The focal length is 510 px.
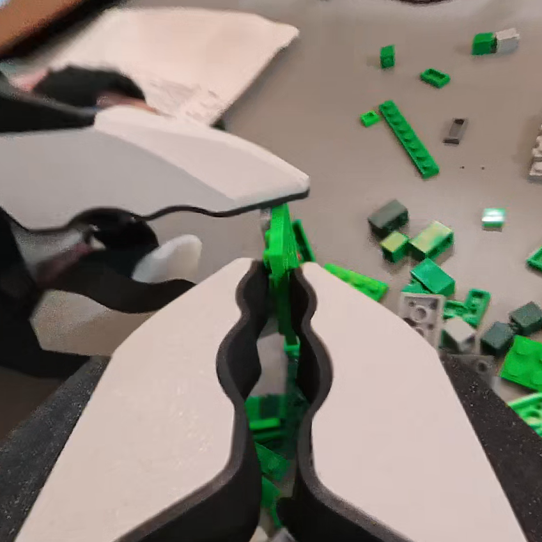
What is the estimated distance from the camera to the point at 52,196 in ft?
0.474

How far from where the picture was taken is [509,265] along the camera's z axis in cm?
20.8

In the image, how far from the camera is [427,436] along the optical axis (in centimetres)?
7.7

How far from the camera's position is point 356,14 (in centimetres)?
36.7

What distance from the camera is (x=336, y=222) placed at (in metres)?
0.256

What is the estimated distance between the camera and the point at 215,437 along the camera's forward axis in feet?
0.251

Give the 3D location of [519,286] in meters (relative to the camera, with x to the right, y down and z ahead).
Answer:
(0.098, 0.007, 0.201)

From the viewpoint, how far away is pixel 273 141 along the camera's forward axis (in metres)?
0.313

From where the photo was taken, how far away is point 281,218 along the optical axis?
13.8 cm

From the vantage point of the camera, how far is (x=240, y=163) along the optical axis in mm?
135
